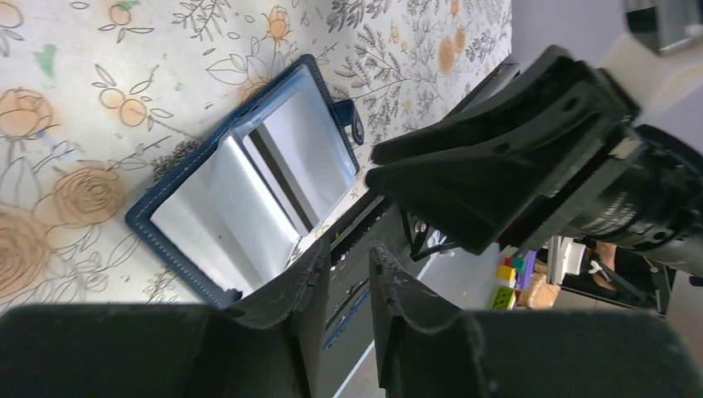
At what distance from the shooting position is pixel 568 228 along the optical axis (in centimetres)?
19.3

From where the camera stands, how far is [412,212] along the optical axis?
214 millimetres

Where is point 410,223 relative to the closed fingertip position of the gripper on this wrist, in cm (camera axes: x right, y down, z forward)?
(6.4, 0.4, 23.7)

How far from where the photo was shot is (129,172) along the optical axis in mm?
171

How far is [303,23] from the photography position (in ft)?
0.775

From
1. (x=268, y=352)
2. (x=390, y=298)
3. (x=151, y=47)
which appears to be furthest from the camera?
(x=151, y=47)

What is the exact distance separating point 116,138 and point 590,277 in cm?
152.0

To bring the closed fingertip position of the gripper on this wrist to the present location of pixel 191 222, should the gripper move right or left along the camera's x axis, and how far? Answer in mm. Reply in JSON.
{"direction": "left", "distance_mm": 80}

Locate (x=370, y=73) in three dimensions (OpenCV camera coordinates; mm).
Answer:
(15, -109, 301)

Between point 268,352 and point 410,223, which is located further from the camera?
point 410,223

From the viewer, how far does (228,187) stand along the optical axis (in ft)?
0.646

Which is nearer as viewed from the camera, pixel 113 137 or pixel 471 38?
pixel 113 137

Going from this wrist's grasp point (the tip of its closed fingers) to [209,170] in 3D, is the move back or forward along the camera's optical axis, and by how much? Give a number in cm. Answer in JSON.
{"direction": "forward", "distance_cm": 3.8}

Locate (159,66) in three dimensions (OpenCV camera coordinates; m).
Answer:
(-0.095, -0.066, 0.173)

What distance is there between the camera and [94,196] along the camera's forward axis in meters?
0.161

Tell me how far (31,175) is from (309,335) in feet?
0.460

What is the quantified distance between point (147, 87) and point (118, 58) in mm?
16

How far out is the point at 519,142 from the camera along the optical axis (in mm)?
166

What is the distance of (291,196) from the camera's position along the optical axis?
236 mm

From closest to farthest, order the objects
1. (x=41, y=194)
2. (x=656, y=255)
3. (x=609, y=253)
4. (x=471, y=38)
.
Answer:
1. (x=41, y=194)
2. (x=656, y=255)
3. (x=471, y=38)
4. (x=609, y=253)

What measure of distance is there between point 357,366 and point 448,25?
37.6 cm

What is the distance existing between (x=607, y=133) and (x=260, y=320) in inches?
6.25

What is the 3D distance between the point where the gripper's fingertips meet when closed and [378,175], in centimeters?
6.8

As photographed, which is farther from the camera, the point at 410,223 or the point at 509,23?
the point at 509,23

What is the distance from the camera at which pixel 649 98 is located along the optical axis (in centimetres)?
15.4

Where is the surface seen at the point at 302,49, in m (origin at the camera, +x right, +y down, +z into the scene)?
(-0.034, -0.103, 0.239)

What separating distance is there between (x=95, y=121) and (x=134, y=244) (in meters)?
0.061
